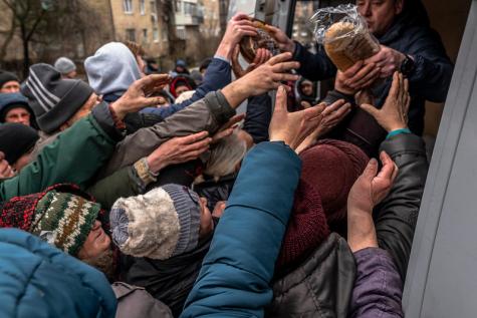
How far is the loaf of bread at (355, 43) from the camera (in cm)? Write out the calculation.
Edges: (327, 54), (369, 31)
True span ≈ 19.8 cm
Span in pixels = √((369 − 327)² + (54 − 31)²) = 48 px
Focal length ≈ 370 px
Distance from the camera = focal length × true span ÷ span in pixels = 370 × 19.8 ÷ 48 = 152.6 cm
